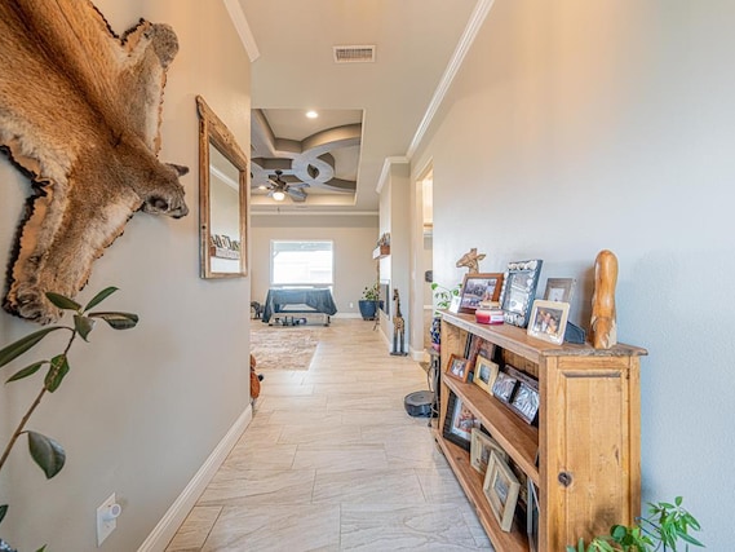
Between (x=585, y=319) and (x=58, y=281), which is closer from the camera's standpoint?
(x=58, y=281)

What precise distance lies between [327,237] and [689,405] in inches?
313

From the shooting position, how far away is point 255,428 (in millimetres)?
2264

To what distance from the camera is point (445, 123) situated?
2.91m

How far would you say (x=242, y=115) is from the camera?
2.23 metres

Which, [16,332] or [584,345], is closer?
[16,332]

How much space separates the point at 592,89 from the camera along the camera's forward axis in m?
1.20

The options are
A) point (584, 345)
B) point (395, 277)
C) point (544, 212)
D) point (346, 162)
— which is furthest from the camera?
point (346, 162)

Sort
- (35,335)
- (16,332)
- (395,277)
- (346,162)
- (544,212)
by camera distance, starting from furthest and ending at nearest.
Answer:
(346,162), (395,277), (544,212), (16,332), (35,335)

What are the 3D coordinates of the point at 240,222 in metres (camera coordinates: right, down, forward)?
(-0.87, -0.36, 2.14)

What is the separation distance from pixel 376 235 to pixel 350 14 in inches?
260

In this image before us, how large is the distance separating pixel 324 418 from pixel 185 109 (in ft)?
7.15

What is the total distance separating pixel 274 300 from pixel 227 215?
5196 millimetres

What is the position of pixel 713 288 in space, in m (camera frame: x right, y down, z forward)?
(0.85, 0.03, 0.84)

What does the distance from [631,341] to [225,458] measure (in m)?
2.07

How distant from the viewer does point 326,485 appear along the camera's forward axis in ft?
5.55

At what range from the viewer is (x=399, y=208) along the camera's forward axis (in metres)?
4.60

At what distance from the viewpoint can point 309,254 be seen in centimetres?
849

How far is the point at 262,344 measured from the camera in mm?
4969

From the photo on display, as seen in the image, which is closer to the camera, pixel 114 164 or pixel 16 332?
pixel 16 332

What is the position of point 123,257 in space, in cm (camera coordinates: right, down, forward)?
(-83, -6, 104)

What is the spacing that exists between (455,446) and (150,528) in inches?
60.9

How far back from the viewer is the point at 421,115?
3413mm
